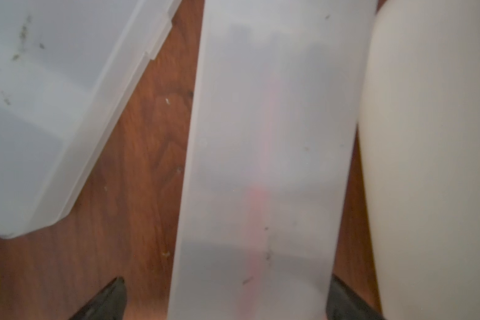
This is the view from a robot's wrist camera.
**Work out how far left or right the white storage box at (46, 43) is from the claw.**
That's 7.1 cm to the left.

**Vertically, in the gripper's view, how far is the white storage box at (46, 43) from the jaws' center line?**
That's 9.1 cm up, gripper frame.

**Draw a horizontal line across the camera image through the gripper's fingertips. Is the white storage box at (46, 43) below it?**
No.

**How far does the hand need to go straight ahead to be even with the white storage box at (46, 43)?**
Around 3.1 cm forward.

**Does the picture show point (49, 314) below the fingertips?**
Yes.

